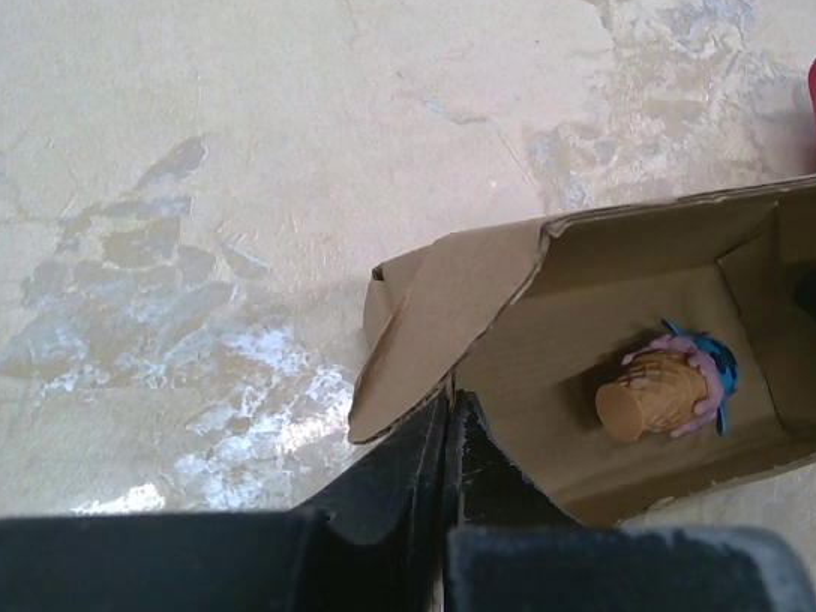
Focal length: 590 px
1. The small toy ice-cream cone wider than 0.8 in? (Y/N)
Y
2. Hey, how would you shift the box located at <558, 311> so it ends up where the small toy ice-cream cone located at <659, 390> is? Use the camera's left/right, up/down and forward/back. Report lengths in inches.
right by 1.3 / down by 1.2 / back by 1.5
